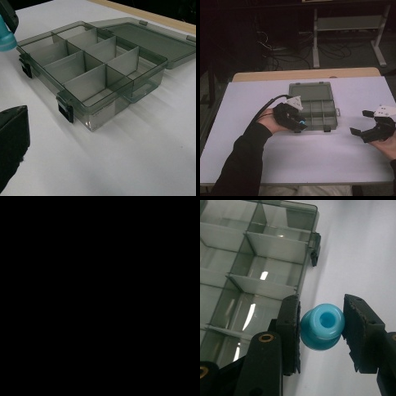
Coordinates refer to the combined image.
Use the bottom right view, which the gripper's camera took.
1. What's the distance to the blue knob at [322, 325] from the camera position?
about 3.3 inches
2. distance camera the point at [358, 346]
about 2.7 inches
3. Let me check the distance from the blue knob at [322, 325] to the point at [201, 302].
about 6.5 inches
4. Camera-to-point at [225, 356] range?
about 7.1 inches
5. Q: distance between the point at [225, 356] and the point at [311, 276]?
about 4.9 inches
